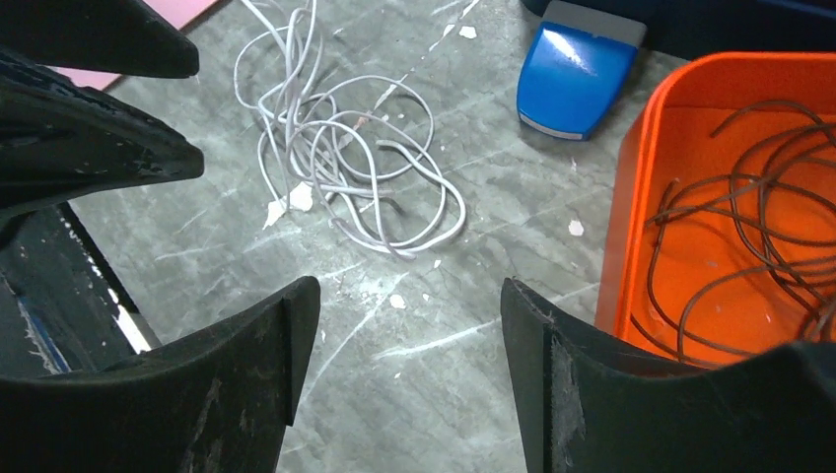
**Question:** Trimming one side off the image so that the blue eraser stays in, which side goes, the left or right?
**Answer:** left

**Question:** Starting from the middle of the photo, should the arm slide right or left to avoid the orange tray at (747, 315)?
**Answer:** left

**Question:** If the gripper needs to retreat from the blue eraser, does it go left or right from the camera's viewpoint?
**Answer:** left

